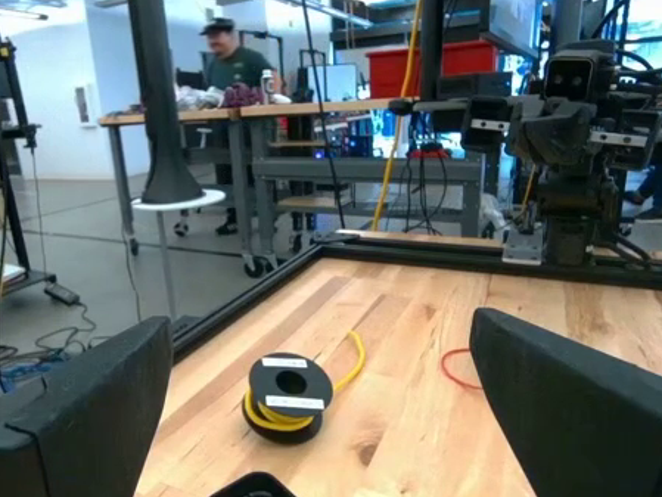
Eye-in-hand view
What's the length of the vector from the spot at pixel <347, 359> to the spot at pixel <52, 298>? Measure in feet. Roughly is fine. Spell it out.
Nine feet.

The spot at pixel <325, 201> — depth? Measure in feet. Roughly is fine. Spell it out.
Nine feet.

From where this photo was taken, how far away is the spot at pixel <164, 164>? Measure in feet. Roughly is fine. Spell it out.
Six feet.

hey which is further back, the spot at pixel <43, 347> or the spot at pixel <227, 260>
The spot at pixel <227, 260>.

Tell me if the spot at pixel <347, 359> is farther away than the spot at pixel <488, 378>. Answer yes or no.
Yes.

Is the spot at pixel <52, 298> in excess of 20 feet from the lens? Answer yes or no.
No.

